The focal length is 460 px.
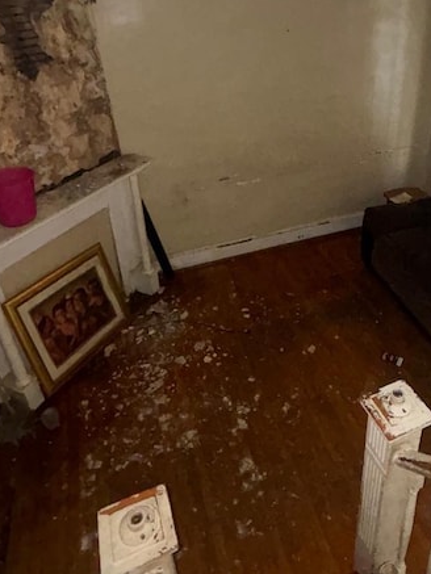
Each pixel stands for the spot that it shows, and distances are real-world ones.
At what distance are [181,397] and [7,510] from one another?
36.9 inches

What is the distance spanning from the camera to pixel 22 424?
2943mm

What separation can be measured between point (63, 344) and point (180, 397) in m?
0.77

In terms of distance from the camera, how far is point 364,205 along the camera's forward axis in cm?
408

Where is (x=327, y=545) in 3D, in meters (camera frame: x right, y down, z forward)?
(0.53, 1.11, 2.25)

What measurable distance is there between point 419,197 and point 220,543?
9.30 feet

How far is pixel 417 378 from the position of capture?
2.81 m

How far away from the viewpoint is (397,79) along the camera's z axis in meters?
3.42

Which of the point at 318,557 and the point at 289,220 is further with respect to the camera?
the point at 289,220

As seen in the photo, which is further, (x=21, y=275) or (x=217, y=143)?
(x=217, y=143)

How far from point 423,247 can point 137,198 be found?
205 cm

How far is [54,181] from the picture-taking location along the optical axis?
9.52 feet

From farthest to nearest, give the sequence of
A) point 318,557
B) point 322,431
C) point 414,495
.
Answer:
1. point 322,431
2. point 318,557
3. point 414,495

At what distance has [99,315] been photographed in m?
3.26

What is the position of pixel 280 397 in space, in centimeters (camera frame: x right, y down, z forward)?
(41, 62, 287)

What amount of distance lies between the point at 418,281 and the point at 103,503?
2.15m

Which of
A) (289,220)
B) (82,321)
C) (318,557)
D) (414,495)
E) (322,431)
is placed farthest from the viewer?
(289,220)

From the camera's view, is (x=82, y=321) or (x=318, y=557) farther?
(x=82, y=321)

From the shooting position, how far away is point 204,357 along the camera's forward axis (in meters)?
3.16

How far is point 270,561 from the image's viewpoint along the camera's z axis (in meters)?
2.26

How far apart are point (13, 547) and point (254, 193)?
255 cm

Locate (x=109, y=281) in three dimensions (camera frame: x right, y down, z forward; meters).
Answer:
(-0.67, -0.08, 3.28)

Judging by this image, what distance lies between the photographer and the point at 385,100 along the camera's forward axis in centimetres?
350
